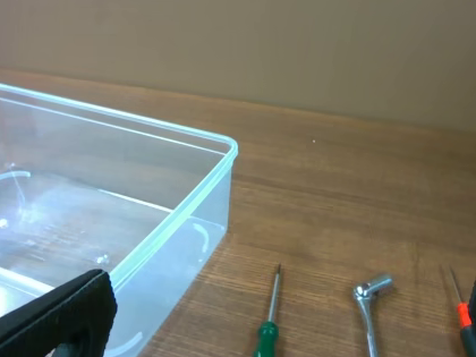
Prompt: Seen in this image, does the gripper lie left or right of the container at (82, 186)? Return JSON.
Response: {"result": "right"}

Prompt: Is the robot's gripper left of the green-handled screwdriver at (268, 330) in this frame? Return JSON.
Response: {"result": false}

Prompt: The green-handled screwdriver at (268, 330) is fixed. To meet it, should the container at (82, 186) go farther from the camera or closer to the camera? Reply with one of those two words. Return JSON.
Response: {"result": "closer"}

Prompt: Should the container at (82, 186) go down or up in the frame in order to reach the green-handled screwdriver at (268, 330)? Return JSON.
Response: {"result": "down"}

